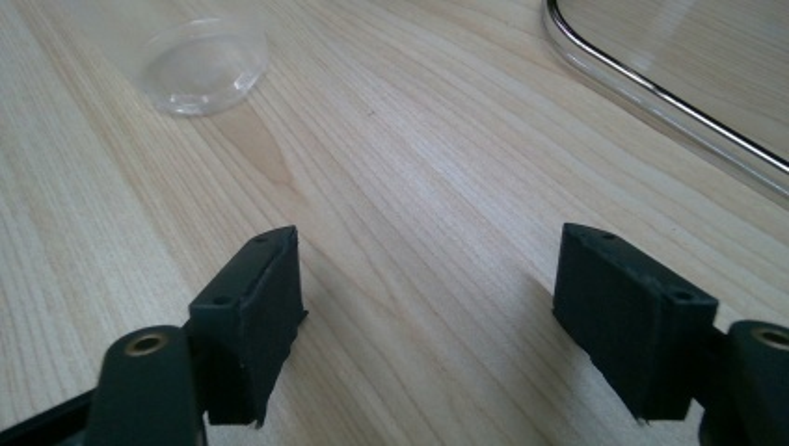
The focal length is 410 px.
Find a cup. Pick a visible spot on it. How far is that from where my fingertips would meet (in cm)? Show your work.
Where the fingertips would meet: at (425, 246), depth ≈ 11.2 cm
Cup: at (185, 45), depth ≈ 16.0 cm
Forward = object depth - fingertip depth = 16.0 - 11.2 = 4.8 cm
Right of the fingertips ≈ -9.2 cm
Down from the fingertips ≈ -7.7 cm
Straight-line distance = √(forward² + right² + down²) = √(4.8² + (-9.2)² + (-7.7)²) = 12.9 cm
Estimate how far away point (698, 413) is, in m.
0.078
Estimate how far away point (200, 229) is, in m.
0.118
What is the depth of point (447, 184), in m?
0.125
